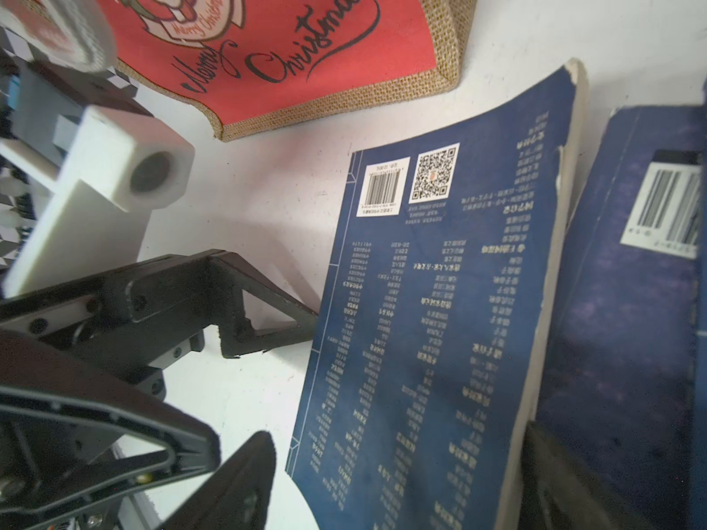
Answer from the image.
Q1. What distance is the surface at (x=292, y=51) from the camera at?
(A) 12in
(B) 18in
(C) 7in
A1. C

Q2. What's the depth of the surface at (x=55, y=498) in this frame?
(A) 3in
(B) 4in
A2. B

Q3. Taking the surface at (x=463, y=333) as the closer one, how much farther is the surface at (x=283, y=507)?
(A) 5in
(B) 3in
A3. B

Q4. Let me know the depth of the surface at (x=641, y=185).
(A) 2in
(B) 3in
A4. B

